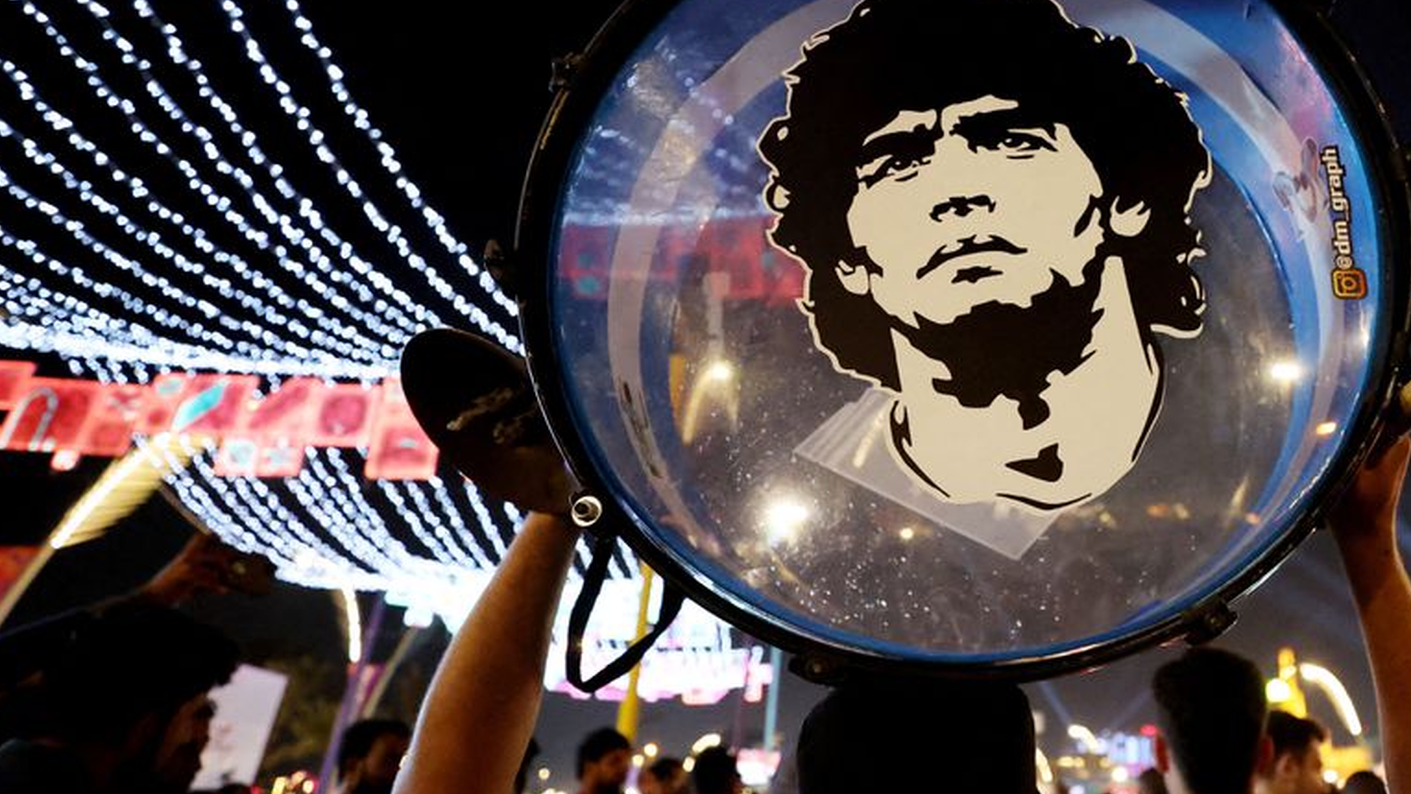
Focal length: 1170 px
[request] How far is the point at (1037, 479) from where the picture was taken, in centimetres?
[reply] 78.7 centimetres
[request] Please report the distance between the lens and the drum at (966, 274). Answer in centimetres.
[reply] 80.7 centimetres
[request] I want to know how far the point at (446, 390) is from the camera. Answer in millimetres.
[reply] 807 millimetres
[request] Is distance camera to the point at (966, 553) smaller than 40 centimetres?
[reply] no
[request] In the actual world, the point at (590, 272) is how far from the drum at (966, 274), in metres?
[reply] 0.256 metres
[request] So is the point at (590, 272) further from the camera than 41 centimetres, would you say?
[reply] yes
